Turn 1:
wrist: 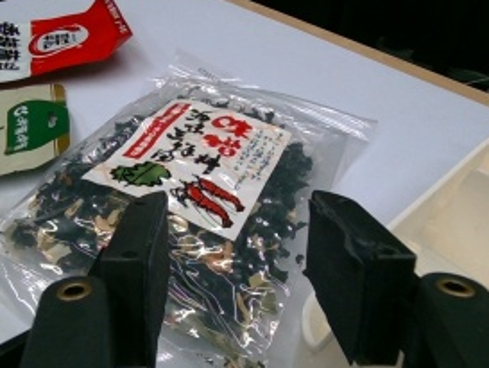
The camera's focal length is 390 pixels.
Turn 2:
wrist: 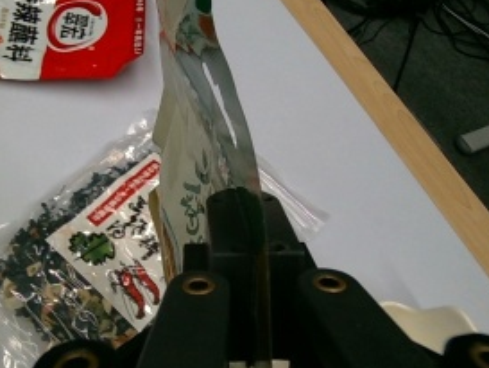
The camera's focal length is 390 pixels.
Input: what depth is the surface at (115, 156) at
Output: 34.6 cm.
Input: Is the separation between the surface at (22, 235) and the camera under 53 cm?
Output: Yes.
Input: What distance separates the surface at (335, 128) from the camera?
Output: 43.4 cm.
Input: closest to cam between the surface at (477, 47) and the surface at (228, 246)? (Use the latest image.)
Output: The surface at (228, 246).
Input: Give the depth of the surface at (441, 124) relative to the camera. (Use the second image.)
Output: 148.4 cm.
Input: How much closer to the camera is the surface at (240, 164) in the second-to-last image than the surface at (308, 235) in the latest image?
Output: 10.9 cm.
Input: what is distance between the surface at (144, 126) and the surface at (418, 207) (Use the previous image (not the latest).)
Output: 18.3 cm.
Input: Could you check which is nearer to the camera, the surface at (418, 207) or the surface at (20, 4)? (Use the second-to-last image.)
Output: The surface at (418, 207).
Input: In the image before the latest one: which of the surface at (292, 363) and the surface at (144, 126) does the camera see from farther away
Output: The surface at (144, 126).
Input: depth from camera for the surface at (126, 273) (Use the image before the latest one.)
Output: 6.8 cm.
